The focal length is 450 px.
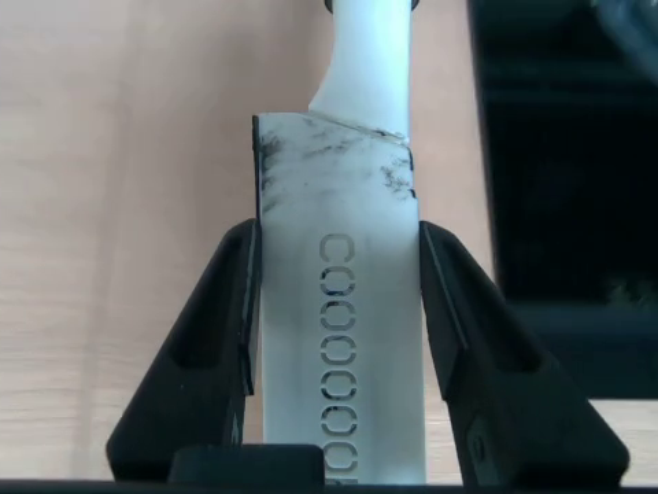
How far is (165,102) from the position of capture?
25.9 centimetres

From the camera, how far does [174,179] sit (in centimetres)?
24.4

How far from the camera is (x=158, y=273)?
0.228 meters

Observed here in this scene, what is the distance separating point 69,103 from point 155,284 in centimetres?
12.6

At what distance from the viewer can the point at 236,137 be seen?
0.833ft

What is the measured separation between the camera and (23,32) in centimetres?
26.8

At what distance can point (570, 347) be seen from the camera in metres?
0.229

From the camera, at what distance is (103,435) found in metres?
0.203

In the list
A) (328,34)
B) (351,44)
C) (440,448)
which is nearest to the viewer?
(351,44)

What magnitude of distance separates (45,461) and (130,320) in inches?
2.86

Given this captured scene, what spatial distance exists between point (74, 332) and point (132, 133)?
0.376ft

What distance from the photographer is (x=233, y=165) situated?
249 millimetres

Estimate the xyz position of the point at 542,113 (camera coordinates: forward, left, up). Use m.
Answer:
(0.266, -0.124, 0.078)

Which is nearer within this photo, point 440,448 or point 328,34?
point 440,448

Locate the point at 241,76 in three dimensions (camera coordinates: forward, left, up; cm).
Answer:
(26.7, 5.3, 10.3)

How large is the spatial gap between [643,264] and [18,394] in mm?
323

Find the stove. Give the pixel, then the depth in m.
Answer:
(609, 166), 0.259 m

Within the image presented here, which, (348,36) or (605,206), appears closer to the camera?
(348,36)
